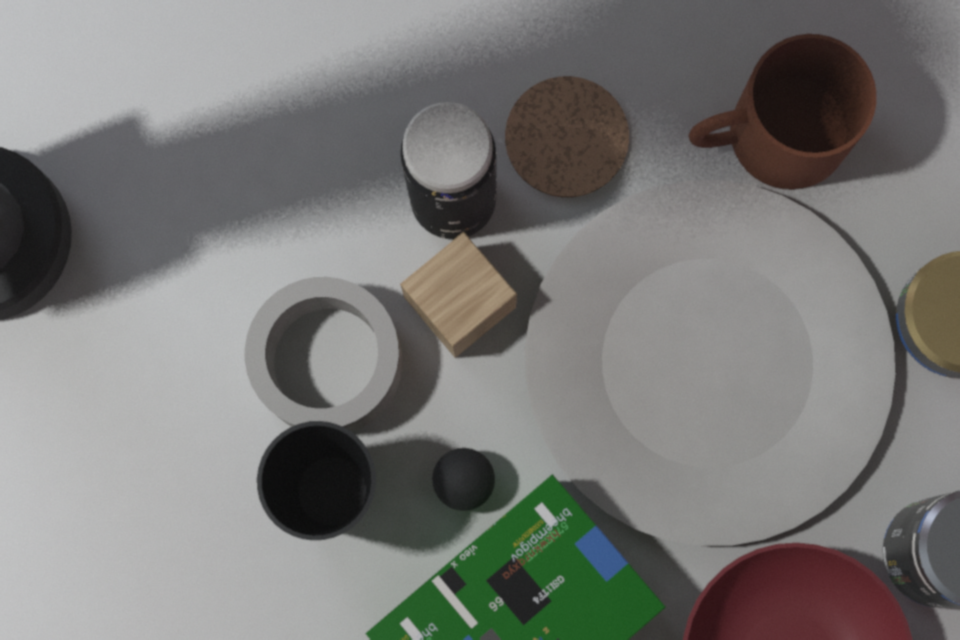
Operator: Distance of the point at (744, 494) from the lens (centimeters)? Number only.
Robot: 116.4
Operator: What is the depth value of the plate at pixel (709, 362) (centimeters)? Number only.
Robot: 118.5
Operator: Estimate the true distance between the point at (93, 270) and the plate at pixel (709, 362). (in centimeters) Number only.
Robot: 43.8
